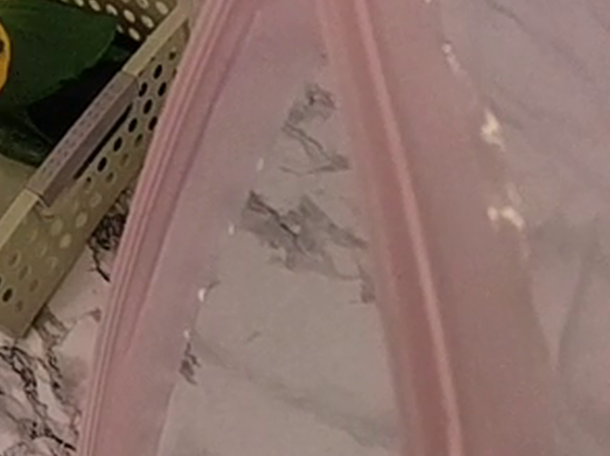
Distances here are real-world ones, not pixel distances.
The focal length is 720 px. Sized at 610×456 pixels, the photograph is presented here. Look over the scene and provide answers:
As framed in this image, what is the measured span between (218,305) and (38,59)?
0.578 feet

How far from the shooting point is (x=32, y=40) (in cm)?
39.8

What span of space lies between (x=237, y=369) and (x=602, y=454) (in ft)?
0.63

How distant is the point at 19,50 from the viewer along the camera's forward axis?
1.300 feet

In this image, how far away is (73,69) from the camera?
0.38 meters

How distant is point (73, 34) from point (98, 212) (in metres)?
0.10

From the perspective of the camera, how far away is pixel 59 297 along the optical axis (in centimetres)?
39.4

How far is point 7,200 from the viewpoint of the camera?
0.43 meters

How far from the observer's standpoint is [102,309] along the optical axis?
0.39 m

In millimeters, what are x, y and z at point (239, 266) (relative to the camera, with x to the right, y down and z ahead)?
(-36, 21, 396)

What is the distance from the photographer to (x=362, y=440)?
341mm

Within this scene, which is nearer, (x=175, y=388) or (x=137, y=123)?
(x=175, y=388)

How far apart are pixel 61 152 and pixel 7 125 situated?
10.3cm

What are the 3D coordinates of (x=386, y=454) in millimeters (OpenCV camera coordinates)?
(39, 111, 337)

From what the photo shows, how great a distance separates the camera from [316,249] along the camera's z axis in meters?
0.40

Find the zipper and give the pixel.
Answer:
(413, 336)
